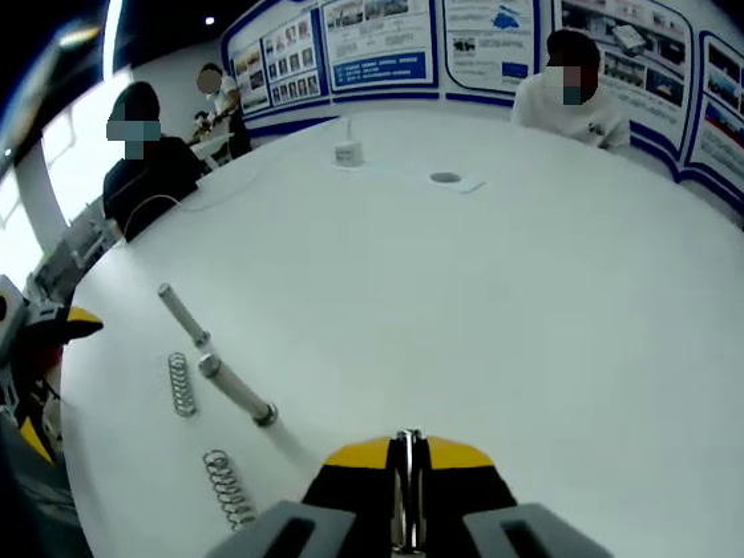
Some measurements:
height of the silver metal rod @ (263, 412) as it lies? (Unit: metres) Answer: Its top is 0.059 metres up.
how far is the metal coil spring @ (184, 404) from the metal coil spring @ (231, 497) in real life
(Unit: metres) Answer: approx 0.081 metres
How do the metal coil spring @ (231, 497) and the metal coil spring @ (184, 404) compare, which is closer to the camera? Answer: The metal coil spring @ (231, 497) sits closer.
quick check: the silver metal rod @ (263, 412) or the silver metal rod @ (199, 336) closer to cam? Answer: Should be the silver metal rod @ (263, 412).
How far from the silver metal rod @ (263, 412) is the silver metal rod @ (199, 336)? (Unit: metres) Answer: approx 0.100 metres
